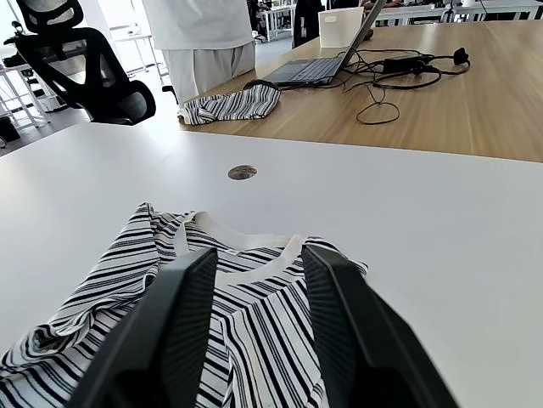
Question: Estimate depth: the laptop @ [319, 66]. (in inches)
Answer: 31.6

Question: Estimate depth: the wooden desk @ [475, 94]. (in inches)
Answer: 20.6

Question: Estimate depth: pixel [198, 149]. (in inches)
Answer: 19.5

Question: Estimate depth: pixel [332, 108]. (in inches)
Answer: 22.6

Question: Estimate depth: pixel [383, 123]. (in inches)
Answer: 19.0

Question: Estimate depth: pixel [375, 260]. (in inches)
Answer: 9.4

